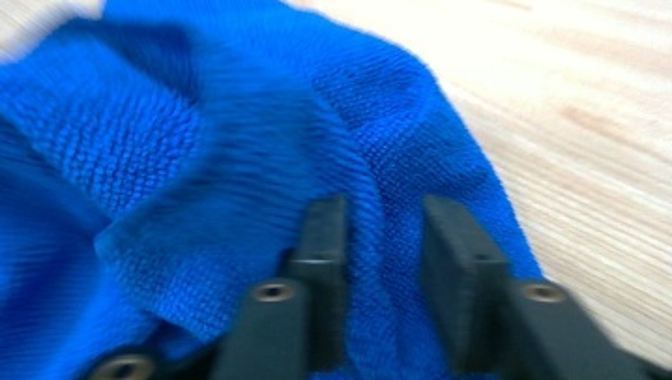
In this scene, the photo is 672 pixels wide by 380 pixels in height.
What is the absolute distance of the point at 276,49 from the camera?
127 millimetres

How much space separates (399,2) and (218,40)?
4.78 inches

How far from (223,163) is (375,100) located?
0.047 meters

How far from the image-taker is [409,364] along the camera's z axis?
0.085 metres

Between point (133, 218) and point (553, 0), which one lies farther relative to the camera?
point (553, 0)

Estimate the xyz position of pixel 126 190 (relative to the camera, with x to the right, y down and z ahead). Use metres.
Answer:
(-0.047, 0.000, 0.092)

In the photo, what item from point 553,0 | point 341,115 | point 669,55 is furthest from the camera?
point 553,0

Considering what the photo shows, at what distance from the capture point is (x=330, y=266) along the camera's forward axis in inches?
2.84

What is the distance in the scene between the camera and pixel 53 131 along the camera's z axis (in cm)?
9.1

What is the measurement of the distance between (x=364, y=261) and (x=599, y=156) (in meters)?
0.100

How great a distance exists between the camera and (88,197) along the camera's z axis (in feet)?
0.310

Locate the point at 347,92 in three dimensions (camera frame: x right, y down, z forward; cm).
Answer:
(0.3, -2.7, 11.6)

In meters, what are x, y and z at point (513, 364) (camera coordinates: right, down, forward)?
(0.029, 0.028, 0.064)

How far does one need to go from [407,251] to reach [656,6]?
173 mm

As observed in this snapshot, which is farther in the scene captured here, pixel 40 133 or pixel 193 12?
pixel 193 12

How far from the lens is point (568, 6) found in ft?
0.603

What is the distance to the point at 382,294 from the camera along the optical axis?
0.306 feet

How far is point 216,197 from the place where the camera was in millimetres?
95

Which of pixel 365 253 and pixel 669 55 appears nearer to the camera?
pixel 365 253

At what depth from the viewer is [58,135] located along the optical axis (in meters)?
0.091

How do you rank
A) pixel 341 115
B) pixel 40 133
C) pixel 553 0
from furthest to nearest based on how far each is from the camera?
pixel 553 0 > pixel 341 115 > pixel 40 133

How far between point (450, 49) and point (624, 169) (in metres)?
0.084

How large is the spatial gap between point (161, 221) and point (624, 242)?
0.429 feet
